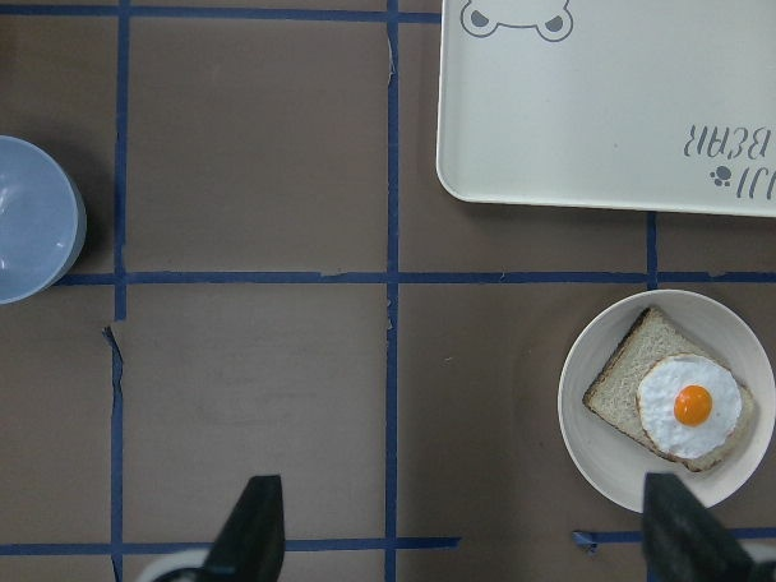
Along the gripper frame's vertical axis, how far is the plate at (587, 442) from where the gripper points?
13.0 centimeters down.
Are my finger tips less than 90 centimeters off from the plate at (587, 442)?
Yes.
